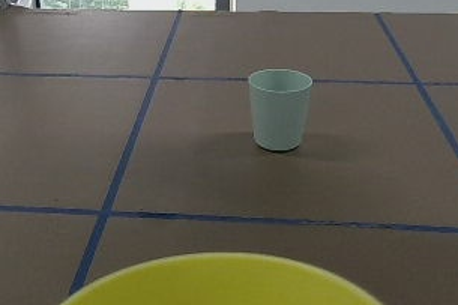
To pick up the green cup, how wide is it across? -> 2.7 in
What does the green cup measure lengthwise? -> 4.1 in
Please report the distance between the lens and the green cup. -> 34.5 in
